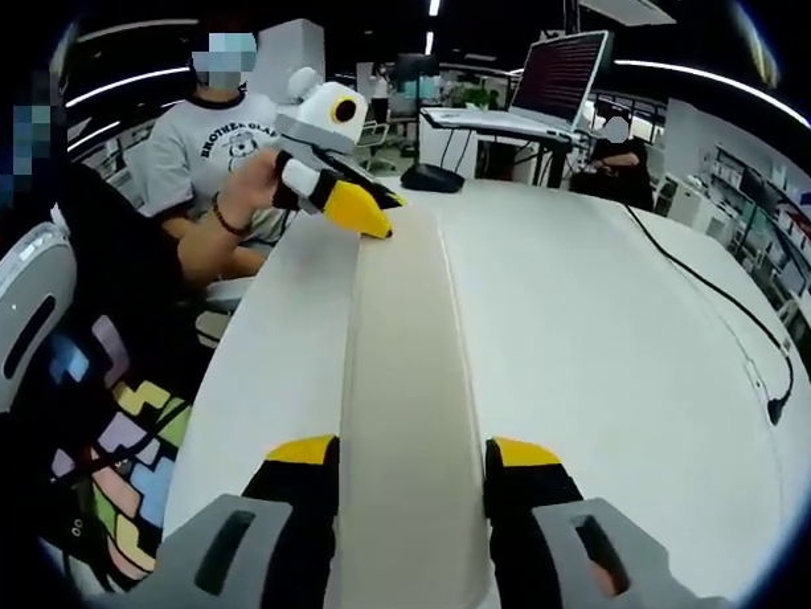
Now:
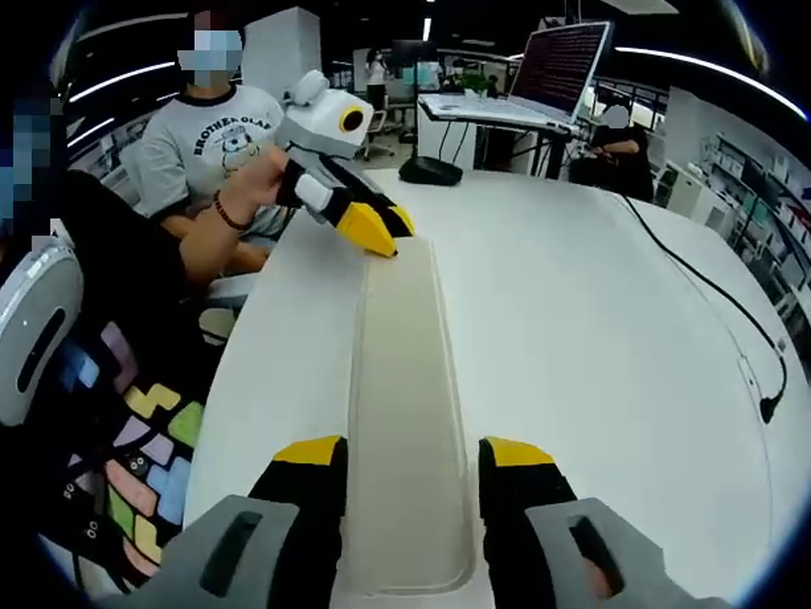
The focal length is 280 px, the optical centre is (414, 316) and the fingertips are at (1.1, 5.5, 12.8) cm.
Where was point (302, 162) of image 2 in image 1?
[291, 150]
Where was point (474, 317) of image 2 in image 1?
[479, 316]
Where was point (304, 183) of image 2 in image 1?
[291, 168]
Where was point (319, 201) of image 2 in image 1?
[306, 185]
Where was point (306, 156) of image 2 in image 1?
[296, 146]
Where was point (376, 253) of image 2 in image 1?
[370, 236]
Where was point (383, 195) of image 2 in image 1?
[380, 184]
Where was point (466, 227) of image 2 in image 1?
[468, 230]
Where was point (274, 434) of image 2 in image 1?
[264, 438]
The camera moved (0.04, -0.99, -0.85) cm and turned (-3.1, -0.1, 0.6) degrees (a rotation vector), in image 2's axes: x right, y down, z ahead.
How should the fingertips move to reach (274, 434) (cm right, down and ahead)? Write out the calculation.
Same point in image 1: (264, 438)
Lens distortion: noticeable, but triangulation still works here
With the camera's turn undone = (264, 438) rotated by (3.1, 0.1, -0.6) degrees = (269, 422)
Shift in y = 422 - 434 = -12 px
Pixels from centre = 422 - 316 = 106 px
Depth = (focal length * move down - pixels from centre * move ahead) / shift = (280 * (-0.99) - 106 * (-0.85)) / (-12) = (-277.2 - (-90.1)) / (-12) = -187.1 / (-12) = 15.6 cm
Right of the camera ~ -9.2 cm
Down from the camera ~ 7.8 cm
From the fingertips = (right, down, depth) - fingertips = (-9.2, 7.8, 15.6) - (1.1, 5.5, 12.8) = (-10.3, 2.3, 2.8) cm
Would the fingertips close on that exact spot? no
